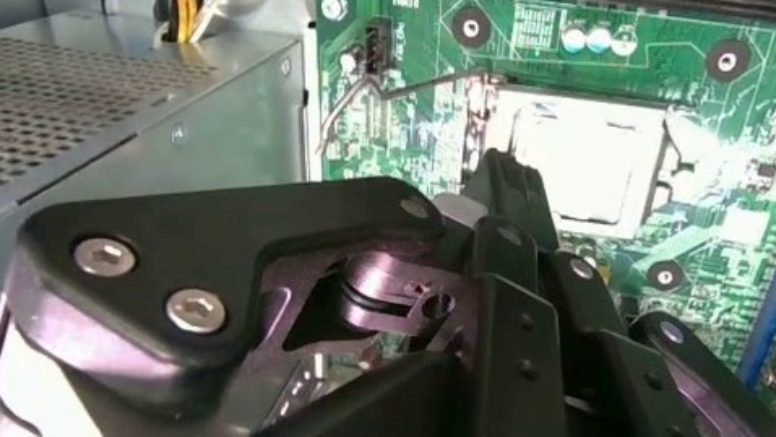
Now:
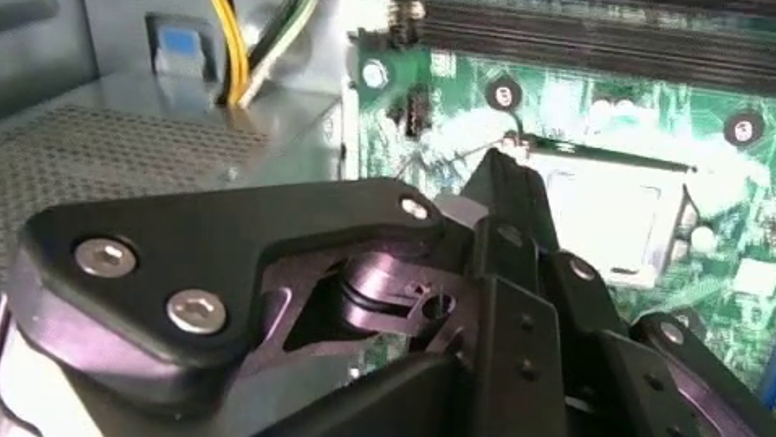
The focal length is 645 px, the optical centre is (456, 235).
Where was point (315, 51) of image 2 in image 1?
out of view
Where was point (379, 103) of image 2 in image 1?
[339, 40]
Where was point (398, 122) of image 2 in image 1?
[358, 59]
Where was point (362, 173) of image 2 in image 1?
[323, 117]
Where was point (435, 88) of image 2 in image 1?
[398, 22]
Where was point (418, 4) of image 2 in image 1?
out of view
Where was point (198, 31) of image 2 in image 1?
out of view
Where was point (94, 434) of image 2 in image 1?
on the gripper
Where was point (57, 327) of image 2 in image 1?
on the gripper
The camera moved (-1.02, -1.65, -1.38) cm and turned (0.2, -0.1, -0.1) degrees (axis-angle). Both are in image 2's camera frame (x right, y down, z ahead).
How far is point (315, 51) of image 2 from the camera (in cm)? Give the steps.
Same point in image 1: out of view, so can't triangulate
Depth ≈ 22.3 cm
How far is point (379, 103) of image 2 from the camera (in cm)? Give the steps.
Same point in image 1: (339, 40)
Lens distortion: small
Corrected for the turn = (339, 40) rotated by (-0.2, 0.1, 0.1) degrees = (341, 42)
Shift in y = 42 - 103 = -61 px
Pixels from centre = 42 - 235 = -193 px
Depth = (focal length × move down - pixels from centre × move ahead) / shift = (645 × (-1.65) - (-193) × (-1.38)) / (-61) = (-1064.25 - 266.34) / (-61) = -1330.59 / (-61) = 21.8 cm
